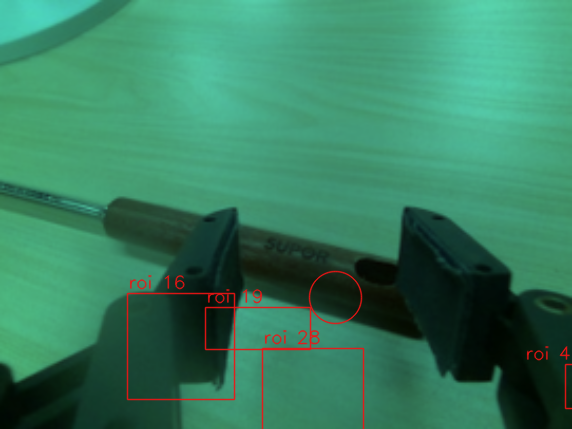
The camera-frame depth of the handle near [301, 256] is thirteen centimetres.
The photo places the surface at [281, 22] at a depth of twenty-five centimetres.
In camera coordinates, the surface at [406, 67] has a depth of twenty centimetres.
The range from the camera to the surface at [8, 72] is twenty-five centimetres.
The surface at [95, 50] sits twenty-five centimetres from the camera.
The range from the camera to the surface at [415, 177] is sixteen centimetres.
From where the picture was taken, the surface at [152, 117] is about twenty-one centimetres away.
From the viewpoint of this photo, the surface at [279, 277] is thirteen centimetres away.
